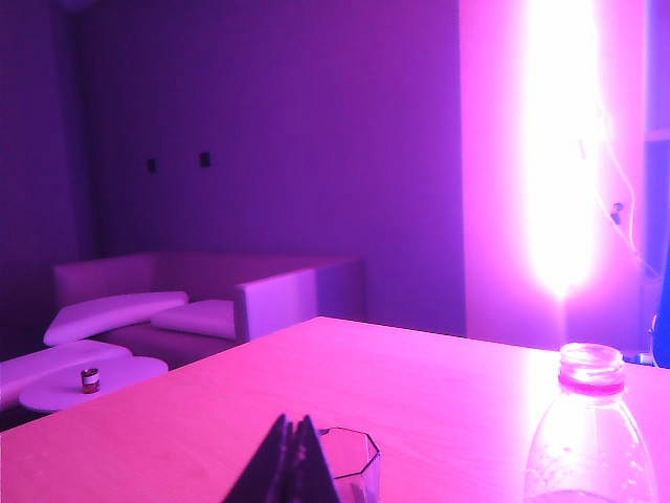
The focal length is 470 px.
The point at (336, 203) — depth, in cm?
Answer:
I'd say 255.7 centimeters.
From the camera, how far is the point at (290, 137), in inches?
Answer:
About 106.9 inches from the camera.
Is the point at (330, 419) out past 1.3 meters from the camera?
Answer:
No.
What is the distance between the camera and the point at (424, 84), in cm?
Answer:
That's 213.6 centimeters.
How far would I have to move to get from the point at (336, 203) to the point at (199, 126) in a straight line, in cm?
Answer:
Roughly 129.2 centimeters in a straight line.
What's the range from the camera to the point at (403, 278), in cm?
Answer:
233.6 centimeters, roughly.
